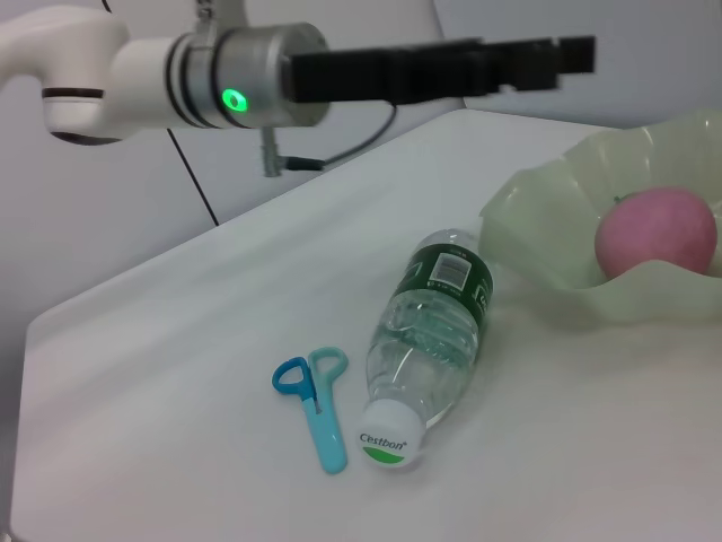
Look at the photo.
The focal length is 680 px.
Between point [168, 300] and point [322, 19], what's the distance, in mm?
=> 377 millimetres.
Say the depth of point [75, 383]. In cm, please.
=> 58.7 centimetres.
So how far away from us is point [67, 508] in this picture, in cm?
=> 43.5 centimetres.
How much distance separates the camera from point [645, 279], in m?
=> 0.346 metres.
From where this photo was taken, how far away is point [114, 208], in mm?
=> 785 millimetres.
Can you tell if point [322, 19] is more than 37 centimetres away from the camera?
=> Yes.
